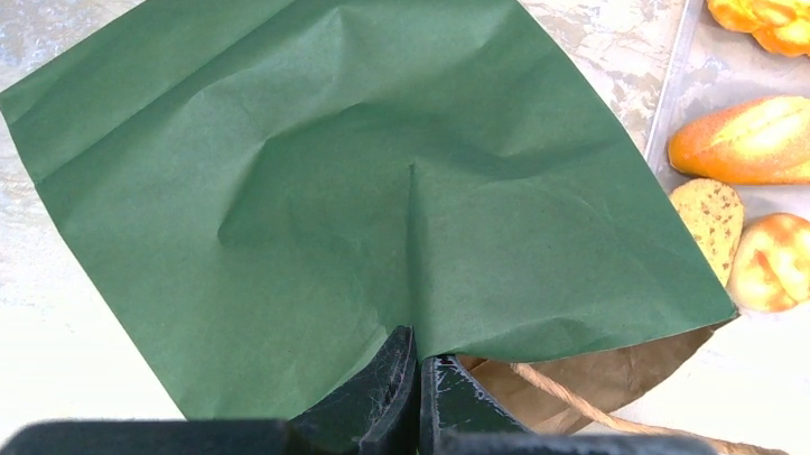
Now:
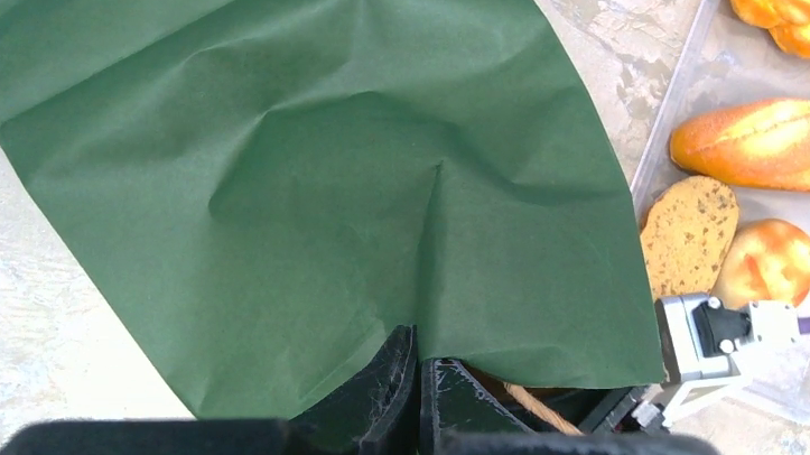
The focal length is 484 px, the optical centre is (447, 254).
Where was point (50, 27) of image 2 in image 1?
[92, 106]
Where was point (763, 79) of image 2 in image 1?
[752, 79]
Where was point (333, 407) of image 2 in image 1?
on the gripper
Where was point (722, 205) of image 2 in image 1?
[725, 205]
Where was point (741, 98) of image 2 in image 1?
[733, 100]
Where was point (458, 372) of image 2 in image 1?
on the gripper
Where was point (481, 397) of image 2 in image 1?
on the gripper
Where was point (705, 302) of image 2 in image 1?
moved
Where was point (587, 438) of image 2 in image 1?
on the gripper
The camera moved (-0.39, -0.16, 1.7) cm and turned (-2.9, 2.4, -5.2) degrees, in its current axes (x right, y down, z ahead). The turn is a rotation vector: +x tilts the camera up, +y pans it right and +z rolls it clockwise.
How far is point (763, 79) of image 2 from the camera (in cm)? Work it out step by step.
Match in image 1: (752, 79)
Lens distortion: small
Corrected for the turn = (752, 79) rotated by (2.9, -2.4, 5.2) degrees = (745, 83)
Disparity in x = 745 − 763 = -18 px
Pixels from centre = 745 − 447 = 298 px
Depth = (focal length × move right − pixels from centre × move ahead) ÷ disparity = (484 × (-0.39) − 298 × 1.7) ÷ (-18) = (-188.76 − 506.6) ÷ (-18) = -695.36 ÷ (-18) = 38.6 cm
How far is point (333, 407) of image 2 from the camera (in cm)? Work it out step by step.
Match in image 1: it moves with the camera, so can't triangulate
Estimated depth ≈ 8.4 cm
